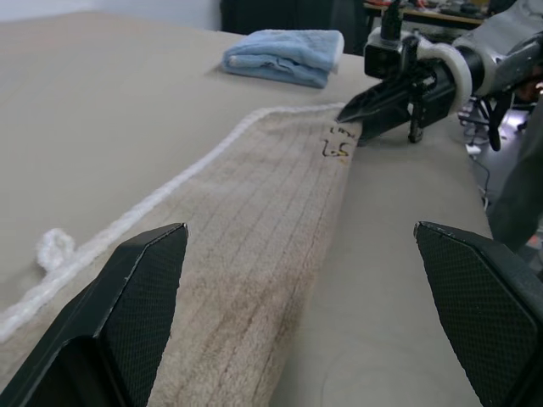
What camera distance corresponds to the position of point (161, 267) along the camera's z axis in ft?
0.27

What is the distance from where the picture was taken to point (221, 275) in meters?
0.16

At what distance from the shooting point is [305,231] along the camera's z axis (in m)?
0.19

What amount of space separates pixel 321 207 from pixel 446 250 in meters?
0.13

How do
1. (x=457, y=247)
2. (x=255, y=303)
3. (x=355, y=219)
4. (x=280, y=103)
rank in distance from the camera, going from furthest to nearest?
(x=280, y=103) → (x=355, y=219) → (x=255, y=303) → (x=457, y=247)

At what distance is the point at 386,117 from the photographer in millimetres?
303

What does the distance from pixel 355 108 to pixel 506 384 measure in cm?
27.0

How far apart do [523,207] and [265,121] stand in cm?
86.4

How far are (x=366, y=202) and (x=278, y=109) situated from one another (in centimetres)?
14.8

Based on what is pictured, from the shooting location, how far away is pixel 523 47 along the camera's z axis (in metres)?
0.30

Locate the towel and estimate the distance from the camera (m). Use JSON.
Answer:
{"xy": [254, 228], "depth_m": 0.190}

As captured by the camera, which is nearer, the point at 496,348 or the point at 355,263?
the point at 496,348

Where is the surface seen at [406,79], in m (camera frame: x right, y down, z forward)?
(0.120, -0.113, 0.296)

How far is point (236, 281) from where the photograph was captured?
6.15 inches

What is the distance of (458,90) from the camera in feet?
0.97

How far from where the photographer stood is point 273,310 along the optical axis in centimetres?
14.7

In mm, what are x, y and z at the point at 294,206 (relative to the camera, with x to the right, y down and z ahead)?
(14, 1, 212)

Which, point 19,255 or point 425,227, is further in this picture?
point 19,255
